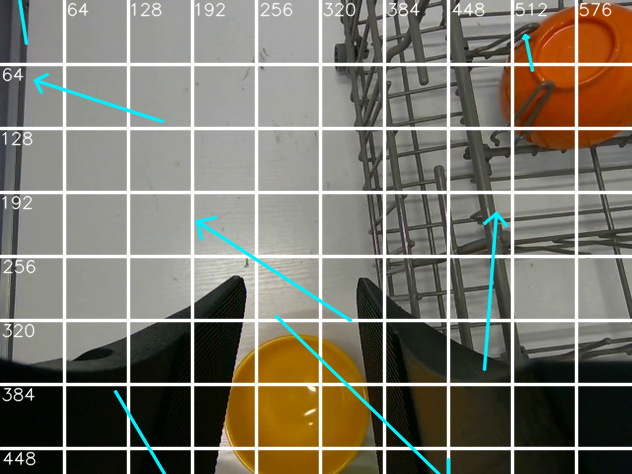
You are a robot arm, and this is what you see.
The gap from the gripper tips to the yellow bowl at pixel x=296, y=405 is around 22.0 centimetres.
